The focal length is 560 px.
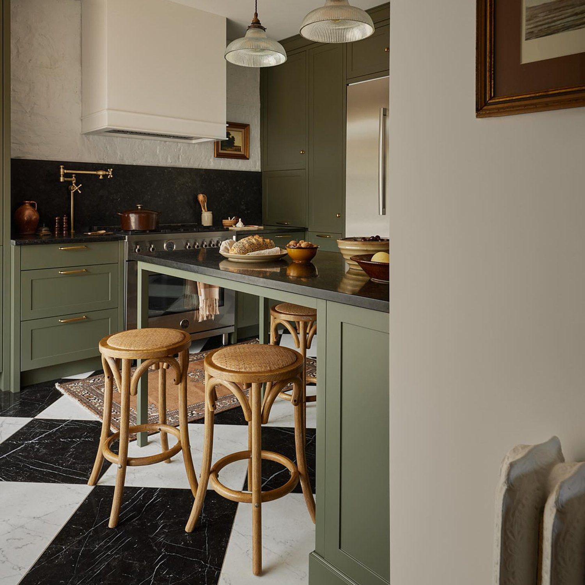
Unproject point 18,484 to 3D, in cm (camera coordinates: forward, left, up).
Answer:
(229, 113, -79)

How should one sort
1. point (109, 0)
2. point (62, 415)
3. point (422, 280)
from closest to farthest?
point (422, 280)
point (62, 415)
point (109, 0)

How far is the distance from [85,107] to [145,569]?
3.46 meters

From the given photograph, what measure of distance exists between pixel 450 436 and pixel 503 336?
26 centimetres

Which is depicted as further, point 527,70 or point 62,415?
point 62,415

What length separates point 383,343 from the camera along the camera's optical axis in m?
1.46

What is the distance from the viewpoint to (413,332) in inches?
48.9

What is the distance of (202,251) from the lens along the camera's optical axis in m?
2.73

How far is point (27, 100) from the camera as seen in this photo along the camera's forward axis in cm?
392

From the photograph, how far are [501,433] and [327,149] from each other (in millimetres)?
4026

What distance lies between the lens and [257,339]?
4.85m

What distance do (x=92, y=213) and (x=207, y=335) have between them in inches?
51.1

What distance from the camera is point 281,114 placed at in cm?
525

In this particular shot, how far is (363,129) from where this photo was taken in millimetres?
4457

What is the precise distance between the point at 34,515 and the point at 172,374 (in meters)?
1.65

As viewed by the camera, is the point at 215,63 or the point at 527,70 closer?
the point at 527,70

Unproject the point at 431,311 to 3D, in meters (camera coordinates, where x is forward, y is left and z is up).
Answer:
(1.20, -0.30, -0.04)

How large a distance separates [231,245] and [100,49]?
2409 millimetres

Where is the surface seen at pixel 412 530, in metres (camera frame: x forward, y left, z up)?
(1.28, -0.28, -0.55)

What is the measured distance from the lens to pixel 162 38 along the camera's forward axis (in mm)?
4160

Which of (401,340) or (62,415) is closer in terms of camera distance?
(401,340)

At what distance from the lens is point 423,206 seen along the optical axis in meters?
1.19

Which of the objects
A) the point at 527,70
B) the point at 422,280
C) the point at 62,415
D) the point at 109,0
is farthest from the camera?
the point at 109,0
